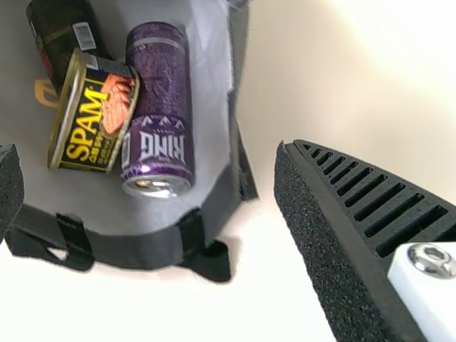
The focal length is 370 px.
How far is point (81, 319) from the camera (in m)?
0.289
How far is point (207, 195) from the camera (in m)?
0.289
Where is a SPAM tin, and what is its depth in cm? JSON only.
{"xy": [100, 93], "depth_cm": 28.5}
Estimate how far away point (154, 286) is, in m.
0.290
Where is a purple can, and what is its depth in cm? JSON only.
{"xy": [158, 164], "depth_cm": 28.3}
